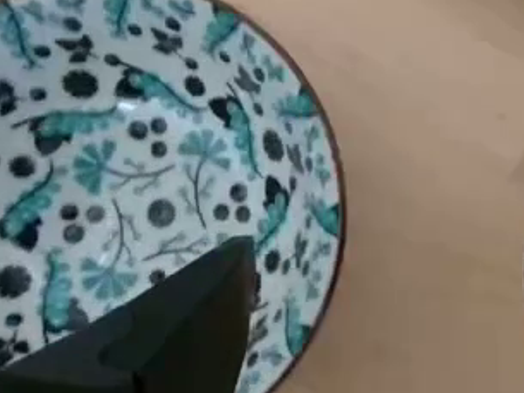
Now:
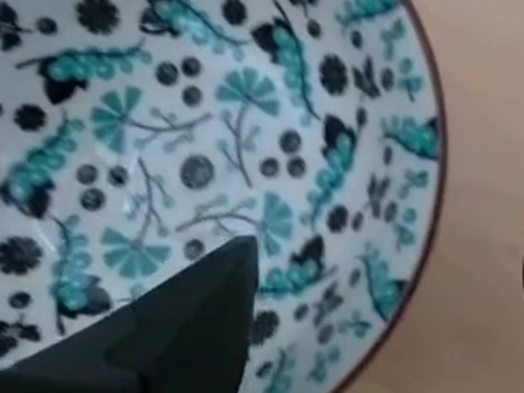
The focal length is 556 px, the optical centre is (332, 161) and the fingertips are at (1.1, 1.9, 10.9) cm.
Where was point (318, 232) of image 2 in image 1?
[257, 270]
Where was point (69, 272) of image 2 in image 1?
[53, 294]
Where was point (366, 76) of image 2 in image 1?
[296, 155]
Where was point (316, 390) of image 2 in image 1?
out of view
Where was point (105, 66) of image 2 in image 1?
[86, 123]
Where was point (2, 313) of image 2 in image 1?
[0, 331]
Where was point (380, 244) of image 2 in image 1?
[297, 292]
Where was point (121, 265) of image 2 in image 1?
[96, 288]
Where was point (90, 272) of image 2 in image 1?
[71, 294]
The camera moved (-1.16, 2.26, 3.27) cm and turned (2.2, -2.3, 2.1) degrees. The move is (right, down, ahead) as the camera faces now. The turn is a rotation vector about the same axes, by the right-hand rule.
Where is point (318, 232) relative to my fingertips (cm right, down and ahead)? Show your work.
In image 1: (257, 270)
Lens distortion: small
Corrected for the turn = (257, 270) rotated by (-2.2, 2.3, -2.1) degrees = (284, 294)
Disparity in y = 294 - 232 = 62 px
Pixels from centre = 294 - 161 = 133 px
Depth = (focal length * move down - pixels from centre * move ahead) / disparity = (556 * 2.26 - 133 * 3.27) / 62 = (1256.56 - 434.91) / 62 = 821.65 / 62 = 13.3 cm
Right of the camera = (x - centre x) * depth / focal length = (318 - 332) * 13.3 / 556 = -0.3 cm
Down from the camera = (y - centre y) * depth / focal length = (232 - 161) * 13.3 / 556 = 1.7 cm
From the fingertips = (right, down, depth) - fingertips = (-0.3, 1.7, 13.3) - (1.1, 1.9, 10.9) = (-1.4, -0.2, 2.4) cm
Between the fingers? no
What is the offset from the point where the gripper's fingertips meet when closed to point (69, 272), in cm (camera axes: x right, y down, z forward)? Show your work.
In image 1: (53, 294)
Lens distortion: small
Corrected for the turn = (53, 294) rotated by (-2.2, 2.3, -2.1) degrees = (83, 324)
Disparity in y = 324 - 272 = 52 px
Pixels from centre = 324 - 161 = 163 px
Depth = (focal length * move down - pixels from centre * move ahead) / disparity = (556 * 2.26 - 163 * 3.27) / 52 = (1256.56 - 533.01) / 52 = 723.55 / 52 = 13.9 cm
Right of the camera = (x - centre x) * depth / focal length = (69 - 332) * 13.9 / 556 = -6.6 cm
Down from the camera = (y - centre y) * depth / focal length = (272 - 161) * 13.9 / 556 = 2.8 cm
From the fingertips = (right, down, depth) - fingertips = (-6.6, 2.8, 13.9) - (1.1, 1.9, 10.9) = (-7.7, 0.9, 3.0) cm
Between the fingers? no
